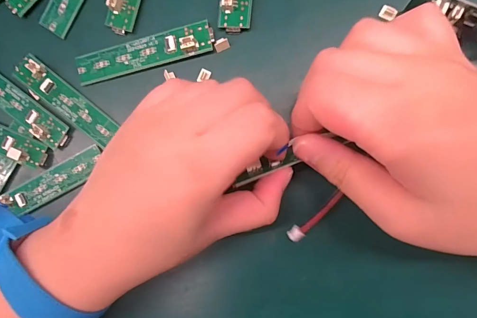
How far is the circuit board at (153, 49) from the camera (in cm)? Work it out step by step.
Edges: (77, 73), (213, 34)
Real size ≈ 8.2 cm
Size in the image = sqrt((213 - 77)^2 + (73 - 34)^2) = 141 px
Focal length ≈ 330 px
Depth = focal length * real size / size in the image = 330 * 8.2 / 141 = 19.2 cm
